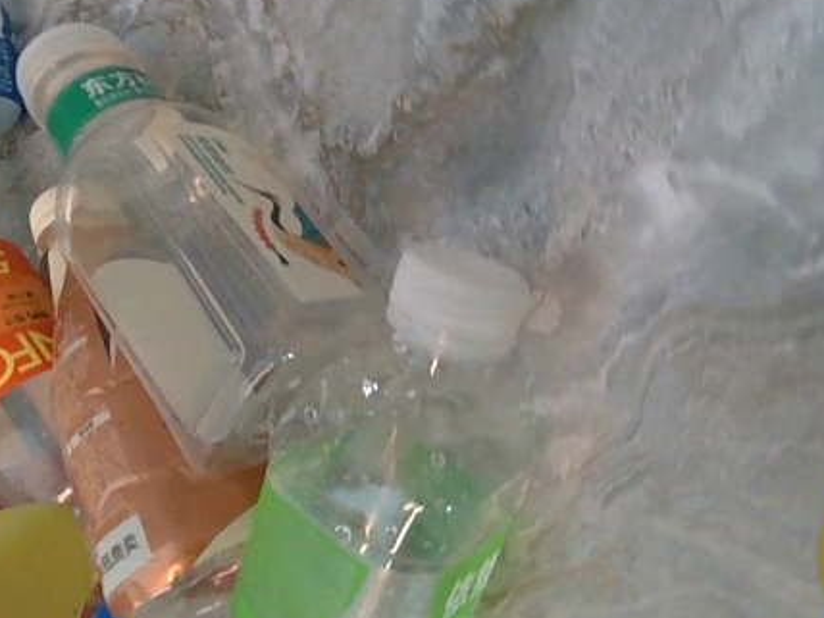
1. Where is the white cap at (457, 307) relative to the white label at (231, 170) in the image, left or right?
Right
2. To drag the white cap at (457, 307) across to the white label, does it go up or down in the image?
Up
